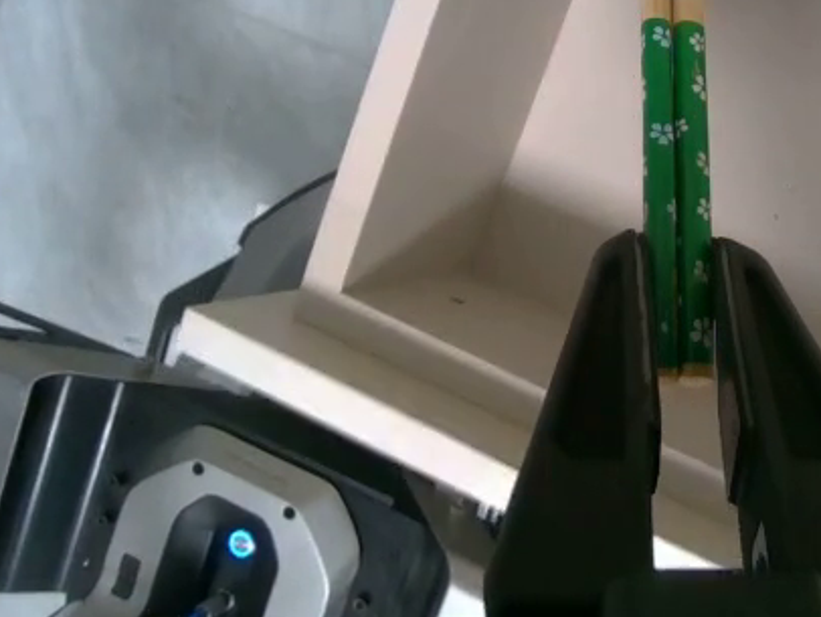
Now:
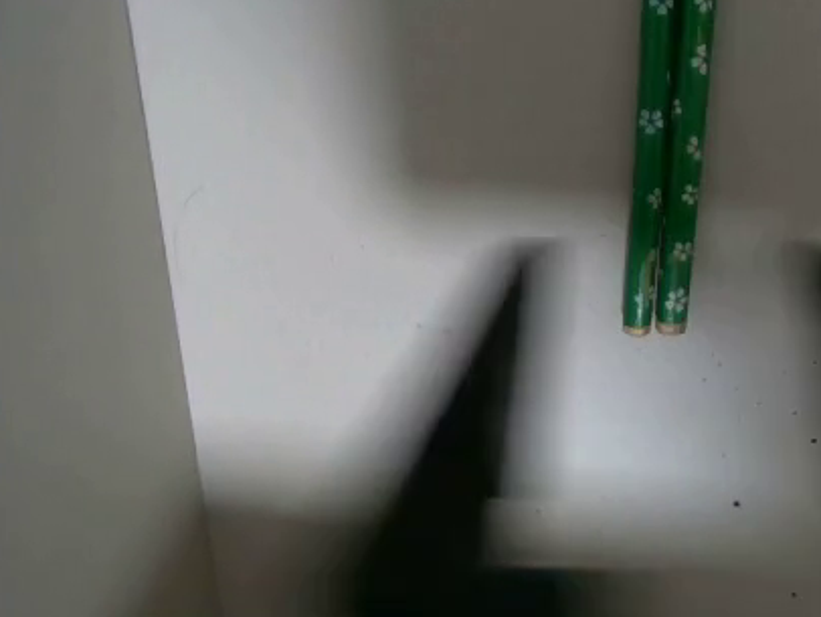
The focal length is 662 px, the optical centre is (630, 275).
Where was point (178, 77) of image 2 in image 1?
[579, 15]
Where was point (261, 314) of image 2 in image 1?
[566, 113]
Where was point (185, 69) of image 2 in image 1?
[582, 13]
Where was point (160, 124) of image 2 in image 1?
[564, 29]
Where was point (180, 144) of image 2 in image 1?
[567, 38]
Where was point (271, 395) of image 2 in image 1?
[553, 150]
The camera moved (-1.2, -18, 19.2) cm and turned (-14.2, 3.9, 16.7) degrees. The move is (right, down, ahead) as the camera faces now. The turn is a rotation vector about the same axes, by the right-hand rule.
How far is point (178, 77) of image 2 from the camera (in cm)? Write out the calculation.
Same point in image 1: (579, 15)
Lens distortion: small
With the camera's turn undone = (579, 15) rotated by (14.2, -3.9, -16.7) degrees = (413, -163)
Parallax in y = -163 − 77 = -240 px
Pixels from centre = -163 − 275 = -438 px
Depth = (focal length × move down − pixels from centre × move ahead) ÷ parallax = (662 × (-18) − (-438) × 19.2) ÷ (-240) = (-11916 − (-8409.6)) ÷ (-240) = -3506.4 ÷ (-240) = 14.6 cm
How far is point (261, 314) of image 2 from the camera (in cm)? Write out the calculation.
Same point in image 1: (566, 113)
Lens distortion: small
With the camera's turn undone = (566, 113) rotated by (14.2, -3.9, -16.7) degrees = (438, -41)
Parallax in y = -41 − 314 = -355 px
Pixels from centre = -41 − 275 = -316 px
Depth = (focal length × move down − pixels from centre × move ahead) ÷ parallax = (662 × (-18) − (-316) × 19.2) ÷ (-355) = (-11916 − (-6067.2)) ÷ (-355) = -5848.8 ÷ (-355) = 16.5 cm
